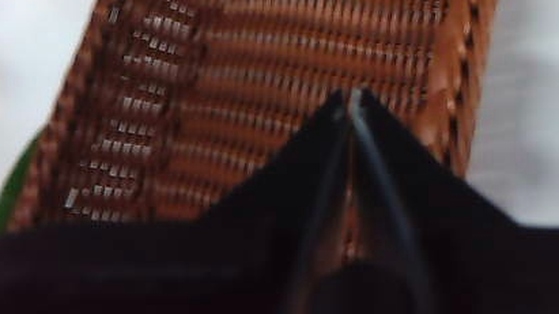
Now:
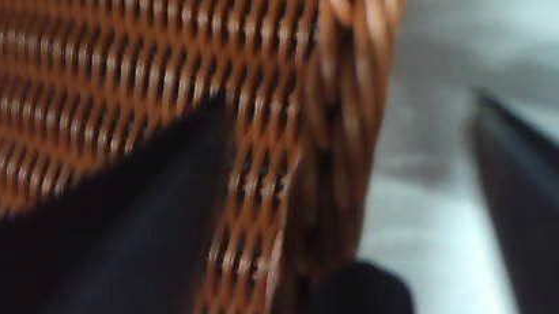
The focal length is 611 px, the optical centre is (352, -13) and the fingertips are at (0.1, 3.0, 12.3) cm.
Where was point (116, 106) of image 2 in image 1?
[297, 105]
